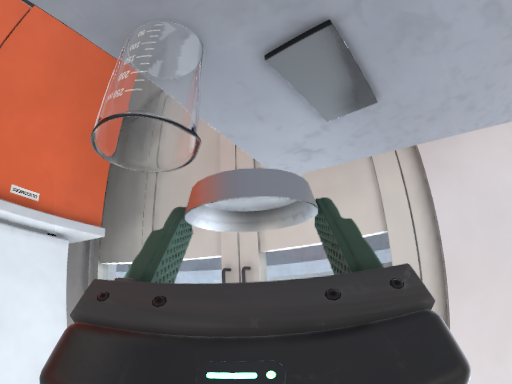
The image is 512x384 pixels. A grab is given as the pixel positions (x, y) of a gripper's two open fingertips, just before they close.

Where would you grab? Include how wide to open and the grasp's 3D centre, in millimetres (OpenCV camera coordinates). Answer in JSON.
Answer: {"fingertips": [[290, 95], [369, 60]], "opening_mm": 86, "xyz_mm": [69, -108, 221]}

